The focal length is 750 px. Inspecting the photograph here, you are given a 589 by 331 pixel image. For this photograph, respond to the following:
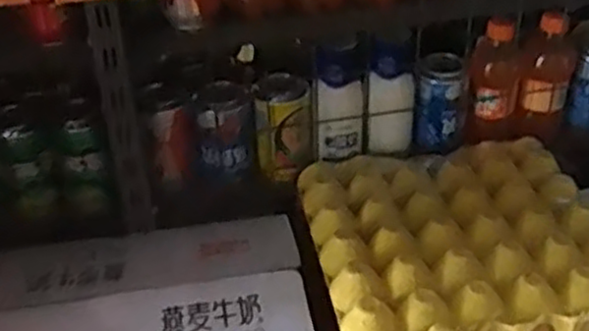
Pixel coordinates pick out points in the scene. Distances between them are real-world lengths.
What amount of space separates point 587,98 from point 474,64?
15.4 centimetres

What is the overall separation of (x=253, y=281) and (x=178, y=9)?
0.273 m

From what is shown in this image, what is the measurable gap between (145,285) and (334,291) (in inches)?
7.33

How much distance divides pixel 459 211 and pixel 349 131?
0.493ft

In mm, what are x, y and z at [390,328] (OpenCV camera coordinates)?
(79, 134, 611)

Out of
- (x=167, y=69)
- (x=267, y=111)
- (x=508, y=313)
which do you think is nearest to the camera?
(x=508, y=313)

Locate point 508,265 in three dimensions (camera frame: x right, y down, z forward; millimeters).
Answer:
(202, 94, 699)

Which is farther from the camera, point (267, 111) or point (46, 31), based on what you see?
point (267, 111)

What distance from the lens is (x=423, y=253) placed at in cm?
71.8

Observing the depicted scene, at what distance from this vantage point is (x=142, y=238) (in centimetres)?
80.7

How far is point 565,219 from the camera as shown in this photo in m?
0.744

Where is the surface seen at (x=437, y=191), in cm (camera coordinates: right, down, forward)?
(15.2, 2.7, 79.5)

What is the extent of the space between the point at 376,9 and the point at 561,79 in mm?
248

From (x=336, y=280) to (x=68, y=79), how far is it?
358mm

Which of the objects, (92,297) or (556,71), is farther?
(556,71)

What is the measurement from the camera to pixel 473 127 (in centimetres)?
89.2

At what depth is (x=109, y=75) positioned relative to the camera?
0.706m

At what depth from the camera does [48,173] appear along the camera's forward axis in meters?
0.803

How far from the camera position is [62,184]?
80.8cm

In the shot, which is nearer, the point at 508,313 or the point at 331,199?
the point at 508,313

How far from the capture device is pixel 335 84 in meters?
0.800

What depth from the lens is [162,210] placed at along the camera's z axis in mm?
907

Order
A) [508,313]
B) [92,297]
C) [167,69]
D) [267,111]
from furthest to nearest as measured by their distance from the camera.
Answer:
[167,69]
[267,111]
[92,297]
[508,313]
